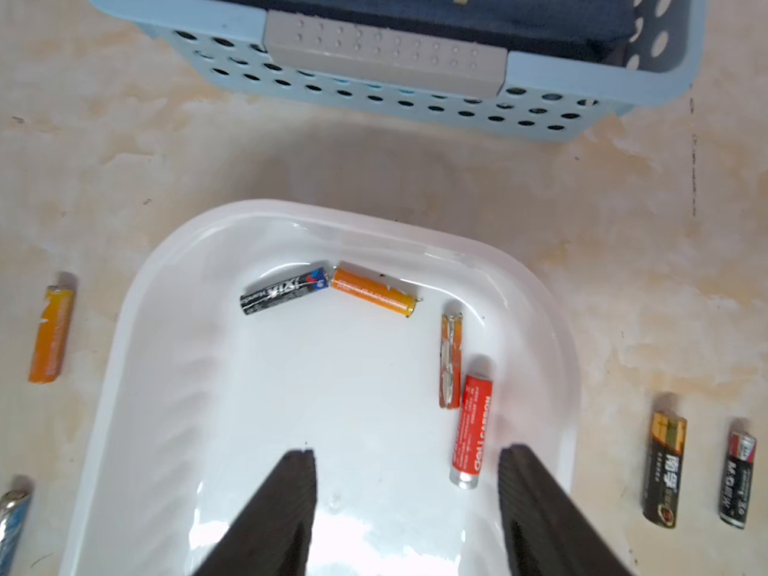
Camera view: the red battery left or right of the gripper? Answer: Looks like right.
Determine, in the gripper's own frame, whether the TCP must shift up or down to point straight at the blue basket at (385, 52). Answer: Move up.
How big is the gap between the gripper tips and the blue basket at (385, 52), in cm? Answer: About 12.0cm.
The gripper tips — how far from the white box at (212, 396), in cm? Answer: It's 13.7cm.
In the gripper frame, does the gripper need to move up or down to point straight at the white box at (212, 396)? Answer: It's down.
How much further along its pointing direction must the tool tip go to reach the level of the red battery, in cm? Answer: Around 7.4cm to go.
